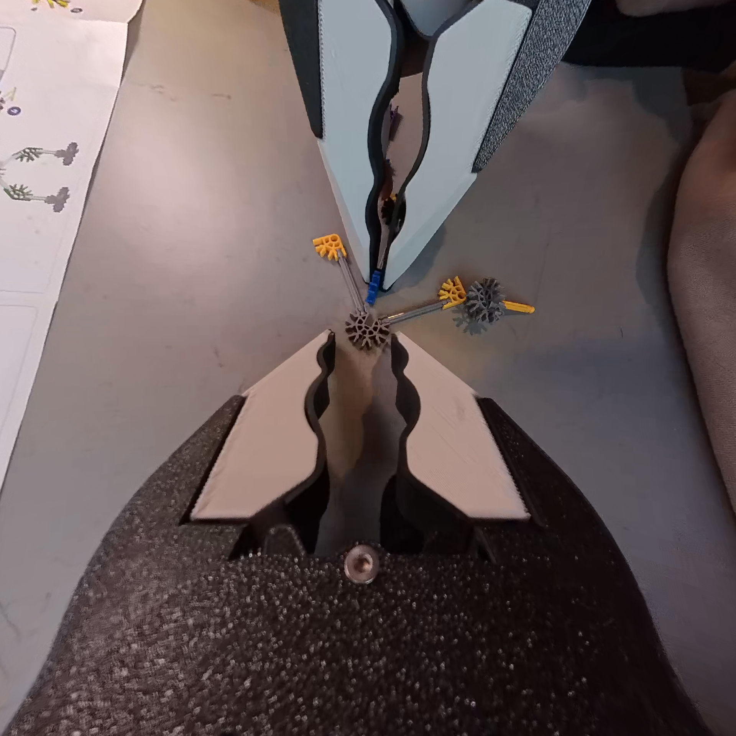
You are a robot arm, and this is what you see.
Operator: Which is the more distant of the spot at (654, 612) and the spot at (204, 579)?
Robot: the spot at (654, 612)
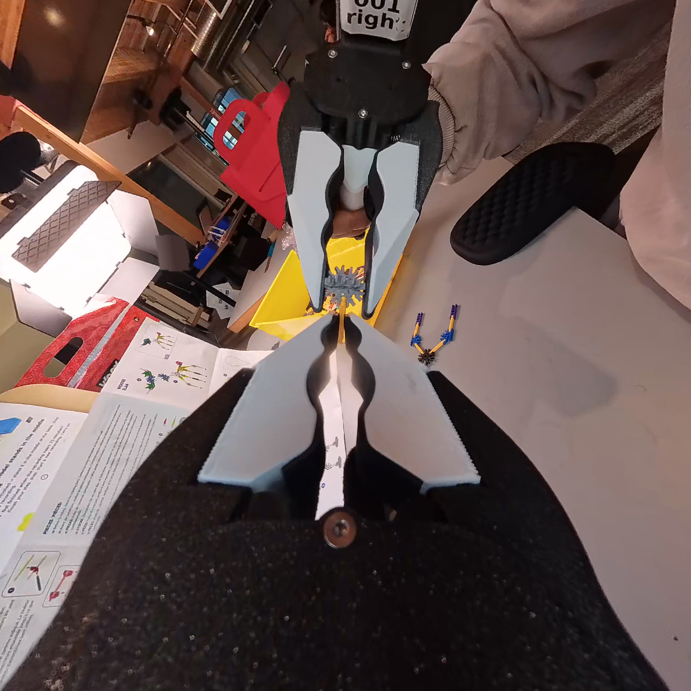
Operator: Which is the more distant of the spot at (7, 150) and the spot at (383, 234)?
Robot: the spot at (7, 150)
